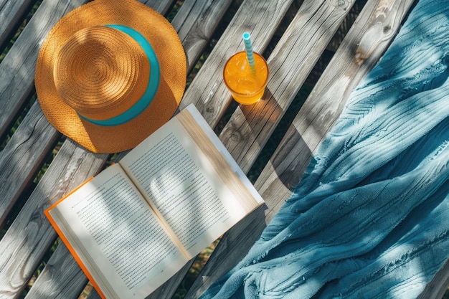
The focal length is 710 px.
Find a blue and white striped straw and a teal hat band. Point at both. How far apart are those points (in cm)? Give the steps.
Blue and white striped straw: pixel (248, 48), depth ~ 118.4 cm
Teal hat band: pixel (149, 88), depth ~ 129.0 cm
Gap across the image ~ 18.7 cm
Depth gap = 129.0 - 118.4 = 10.6 cm
Total distance = sqrt(gap across the image**2 + depth gap**2) = sqrt(18.7**2 + 10.6**2) = 21.5 cm
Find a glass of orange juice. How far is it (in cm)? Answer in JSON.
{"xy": [246, 77], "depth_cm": 128.3}
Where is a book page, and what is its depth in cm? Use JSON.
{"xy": [184, 186], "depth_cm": 129.2}
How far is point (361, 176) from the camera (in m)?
1.27
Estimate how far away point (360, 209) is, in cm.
125.7
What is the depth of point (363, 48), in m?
1.34
